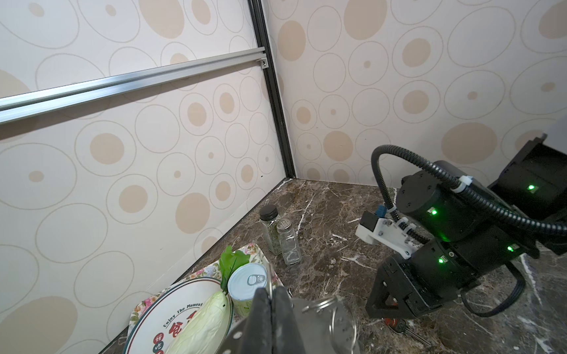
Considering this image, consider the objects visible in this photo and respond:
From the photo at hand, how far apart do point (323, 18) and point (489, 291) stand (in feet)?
2.204

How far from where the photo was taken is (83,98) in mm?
359

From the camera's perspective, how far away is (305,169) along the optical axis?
900mm

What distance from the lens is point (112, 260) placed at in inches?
17.43

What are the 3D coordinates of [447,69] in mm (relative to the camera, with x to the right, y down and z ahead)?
(380, -236, 540)

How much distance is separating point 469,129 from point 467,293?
15.03 inches

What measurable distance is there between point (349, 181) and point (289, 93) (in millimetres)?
365

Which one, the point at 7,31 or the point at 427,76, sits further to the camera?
the point at 427,76

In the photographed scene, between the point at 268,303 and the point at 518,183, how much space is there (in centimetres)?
29.6

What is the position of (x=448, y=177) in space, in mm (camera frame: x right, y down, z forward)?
(162, 0, 230)

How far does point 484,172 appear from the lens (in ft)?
1.936

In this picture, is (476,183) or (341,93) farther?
(341,93)

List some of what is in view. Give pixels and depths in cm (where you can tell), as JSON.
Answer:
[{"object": "keyring", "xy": [354, 337]}, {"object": "table", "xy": [348, 283], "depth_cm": 42.5}]

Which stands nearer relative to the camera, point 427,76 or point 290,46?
point 427,76

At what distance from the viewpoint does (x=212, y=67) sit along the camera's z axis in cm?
57.1

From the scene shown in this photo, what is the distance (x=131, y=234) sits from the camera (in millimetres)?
469

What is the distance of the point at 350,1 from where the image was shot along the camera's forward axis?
22.69 inches

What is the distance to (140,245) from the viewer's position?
487 millimetres
